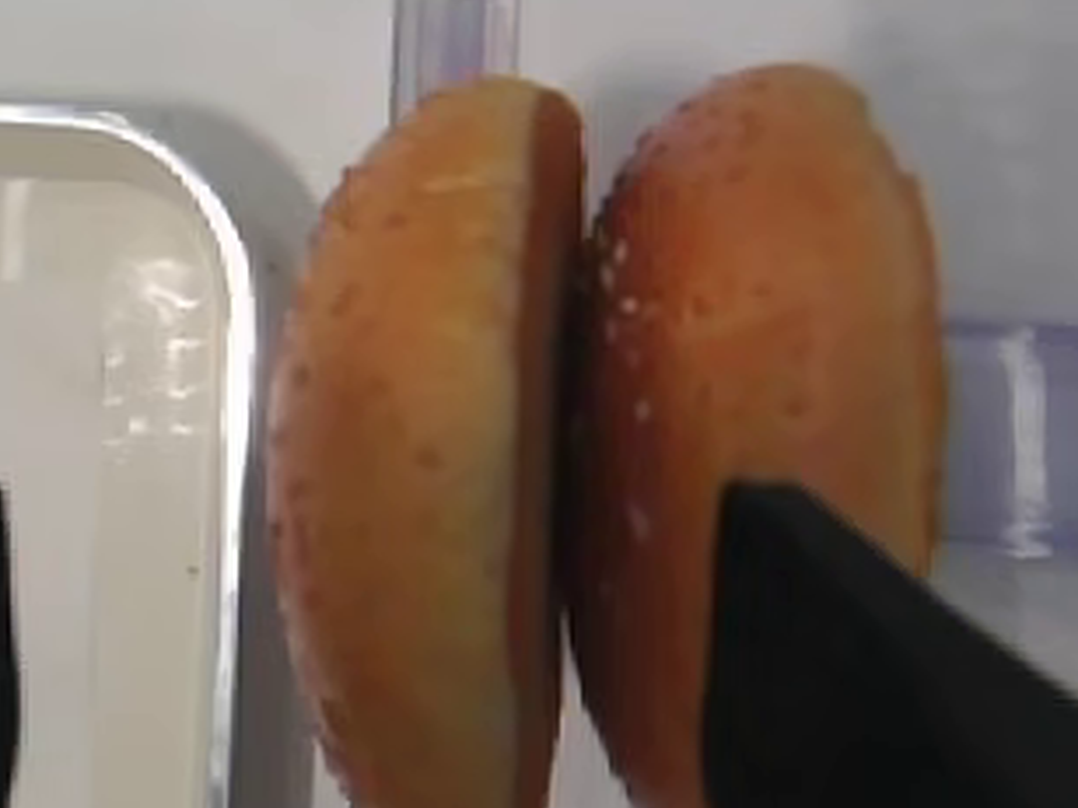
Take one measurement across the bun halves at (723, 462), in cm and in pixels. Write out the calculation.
Physical size ≈ 3.9 cm
Opposite edges: (577, 456), (941, 473)
Size in the image = √((941 - 577)² + (473 - 456)²) = 364 px
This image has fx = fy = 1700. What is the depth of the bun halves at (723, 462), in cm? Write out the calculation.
Distance = focal length × physical size / size in the image = 1700 × 3.9 / 364 = 18.2 cm
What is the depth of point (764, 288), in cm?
17.1
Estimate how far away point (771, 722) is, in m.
0.097
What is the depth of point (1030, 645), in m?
0.250
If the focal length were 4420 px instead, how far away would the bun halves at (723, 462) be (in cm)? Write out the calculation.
Distance = focal length × physical size / size in the image = 4420 × 3.9 / 364 = 47.4 cm
